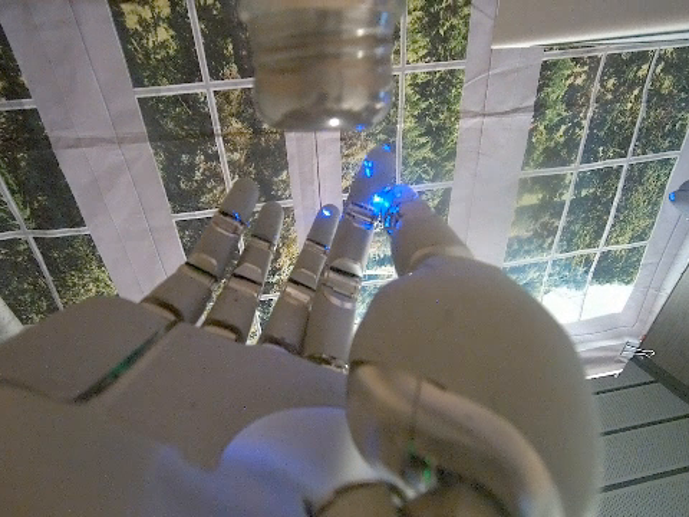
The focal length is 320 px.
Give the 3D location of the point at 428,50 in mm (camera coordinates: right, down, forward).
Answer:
(140, -325, 570)

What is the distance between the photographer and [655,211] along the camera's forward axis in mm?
819

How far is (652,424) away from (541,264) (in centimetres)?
149.5

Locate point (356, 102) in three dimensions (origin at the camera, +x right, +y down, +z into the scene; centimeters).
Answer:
(0.2, -3.2, 7.4)

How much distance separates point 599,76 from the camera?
2.165 feet

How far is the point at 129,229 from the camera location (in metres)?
0.583

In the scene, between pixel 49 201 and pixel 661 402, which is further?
pixel 661 402

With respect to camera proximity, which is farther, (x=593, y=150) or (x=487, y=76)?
(x=593, y=150)

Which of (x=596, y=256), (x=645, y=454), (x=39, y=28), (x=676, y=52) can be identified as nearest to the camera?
(x=39, y=28)

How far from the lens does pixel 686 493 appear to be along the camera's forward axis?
1.396 metres

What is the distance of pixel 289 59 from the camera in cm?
7.0

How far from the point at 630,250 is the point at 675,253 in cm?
12.2

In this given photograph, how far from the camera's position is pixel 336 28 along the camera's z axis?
0.068 m

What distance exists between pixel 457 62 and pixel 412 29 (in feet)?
0.320

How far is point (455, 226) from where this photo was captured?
2.372 feet

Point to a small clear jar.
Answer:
(319, 58)

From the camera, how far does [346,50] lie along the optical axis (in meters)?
0.070

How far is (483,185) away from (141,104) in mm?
652
